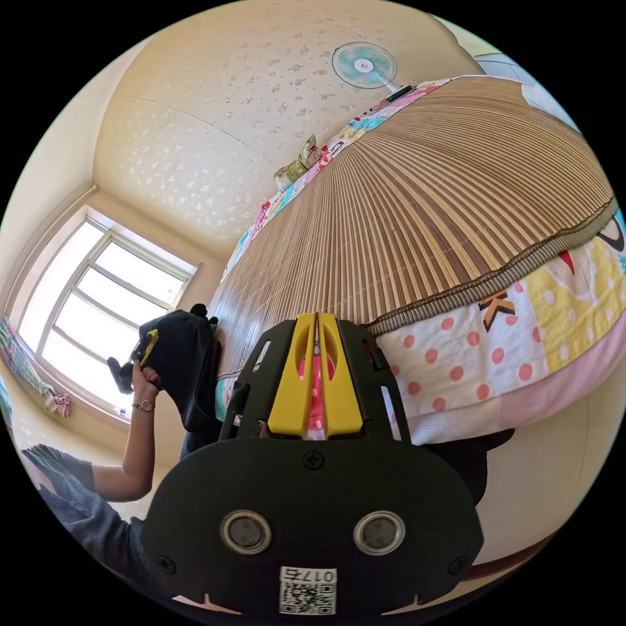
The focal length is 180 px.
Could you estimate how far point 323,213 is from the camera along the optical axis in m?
0.434

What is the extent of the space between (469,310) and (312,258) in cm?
29.2

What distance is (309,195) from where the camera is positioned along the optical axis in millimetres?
679

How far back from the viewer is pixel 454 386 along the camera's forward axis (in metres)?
0.100

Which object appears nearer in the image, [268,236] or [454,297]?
[454,297]

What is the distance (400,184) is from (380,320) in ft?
0.852

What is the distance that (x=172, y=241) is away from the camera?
202.9 cm

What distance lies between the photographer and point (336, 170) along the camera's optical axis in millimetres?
560

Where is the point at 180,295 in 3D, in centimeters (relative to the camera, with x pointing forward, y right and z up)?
(199.1, -165.8, 30.3)

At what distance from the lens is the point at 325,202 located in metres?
0.467

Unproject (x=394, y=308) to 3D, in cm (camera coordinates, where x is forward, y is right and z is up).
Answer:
(16.0, 7.8, 1.1)

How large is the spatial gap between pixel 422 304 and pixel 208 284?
263.4 centimetres

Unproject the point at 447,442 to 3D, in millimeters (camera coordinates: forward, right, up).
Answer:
(100, 109, -97)

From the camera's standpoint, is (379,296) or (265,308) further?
(265,308)

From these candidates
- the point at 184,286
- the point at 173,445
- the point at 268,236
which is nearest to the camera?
the point at 268,236

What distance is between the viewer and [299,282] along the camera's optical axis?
346 millimetres

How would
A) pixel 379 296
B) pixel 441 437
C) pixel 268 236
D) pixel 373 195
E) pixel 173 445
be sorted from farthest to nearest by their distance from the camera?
pixel 173 445 > pixel 268 236 > pixel 373 195 > pixel 379 296 > pixel 441 437

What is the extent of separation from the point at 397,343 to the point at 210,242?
2.869 m

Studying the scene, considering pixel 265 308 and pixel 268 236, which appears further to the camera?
pixel 268 236

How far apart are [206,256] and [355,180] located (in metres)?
2.607

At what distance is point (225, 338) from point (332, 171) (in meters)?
0.779

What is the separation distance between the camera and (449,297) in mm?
122

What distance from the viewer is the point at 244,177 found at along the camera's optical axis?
1536 mm
